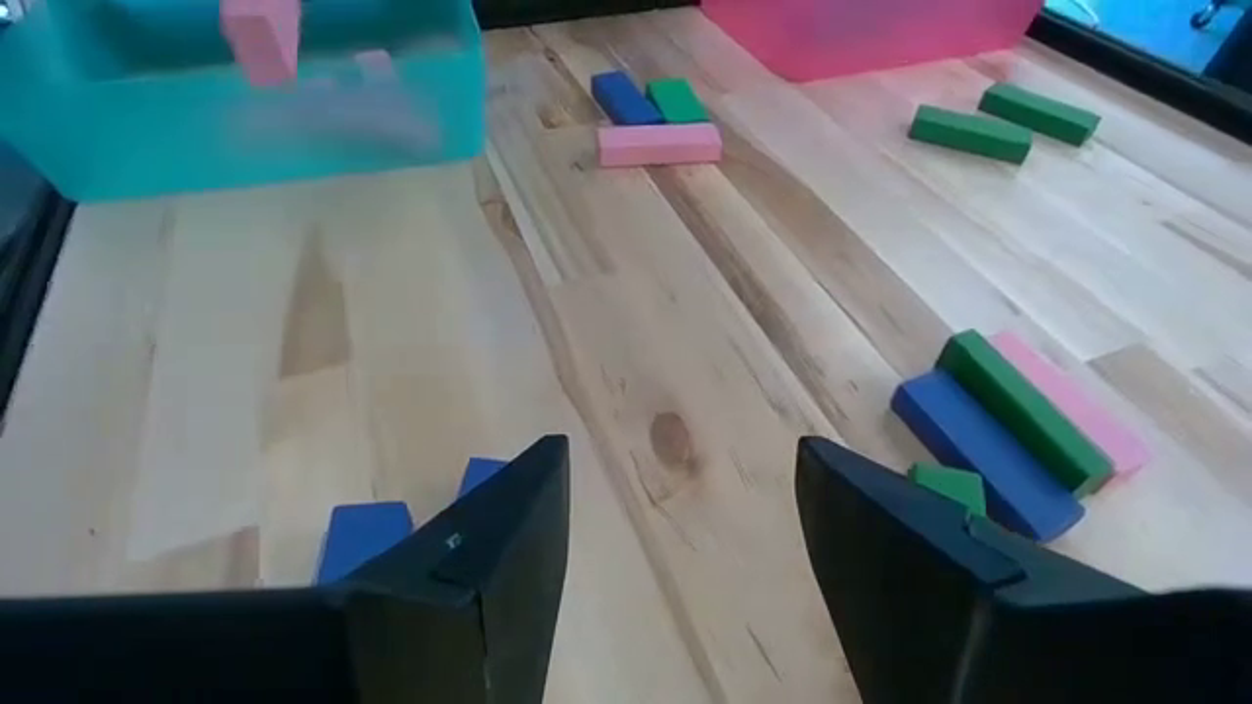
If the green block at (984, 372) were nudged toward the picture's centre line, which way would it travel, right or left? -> Left
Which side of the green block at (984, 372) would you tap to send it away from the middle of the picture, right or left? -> Left
